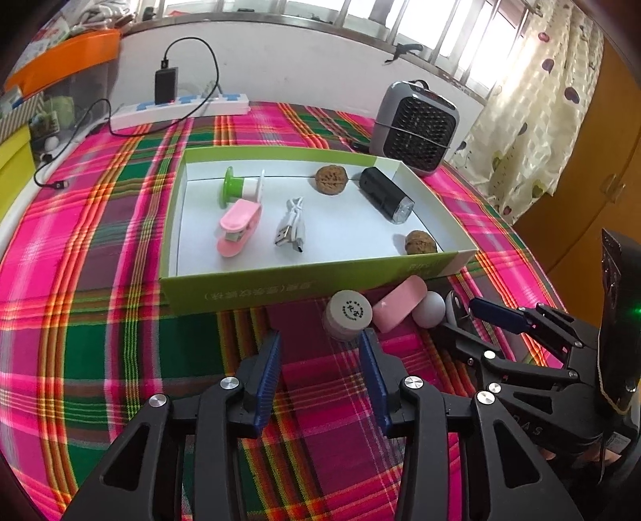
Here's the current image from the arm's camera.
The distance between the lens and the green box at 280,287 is 134 millimeters.
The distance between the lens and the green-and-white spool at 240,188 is 171 millimeters.
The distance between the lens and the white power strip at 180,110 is 288 millimeters.
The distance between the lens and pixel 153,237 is 153 millimeters.
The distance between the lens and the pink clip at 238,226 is 143 millimeters.
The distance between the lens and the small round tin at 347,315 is 136 millimeters.
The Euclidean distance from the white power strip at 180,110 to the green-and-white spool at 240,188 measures 285 millimeters.
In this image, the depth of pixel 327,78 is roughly 447 millimeters.
